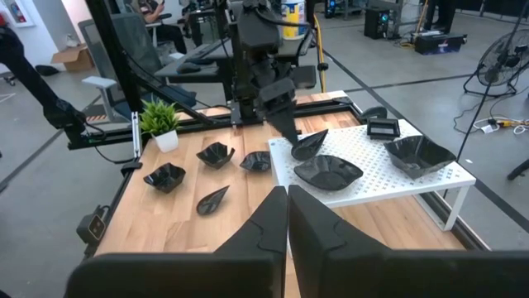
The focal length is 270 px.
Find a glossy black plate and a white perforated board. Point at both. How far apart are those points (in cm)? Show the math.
Glossy black plate: at (327, 172), depth: about 44.4 cm
White perforated board: at (384, 183), depth: about 45.0 cm
Difference in the image plane: about 10.0 cm
Depth difference = 45.0 - 44.4 = 0.6 cm
Total distance = sqrt(difference in the image plane^2 + depth difference^2) = sqrt(10.0^2 + 0.6^2) = 10.0 cm
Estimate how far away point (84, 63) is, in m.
4.682
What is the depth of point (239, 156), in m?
0.789
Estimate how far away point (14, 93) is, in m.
4.176
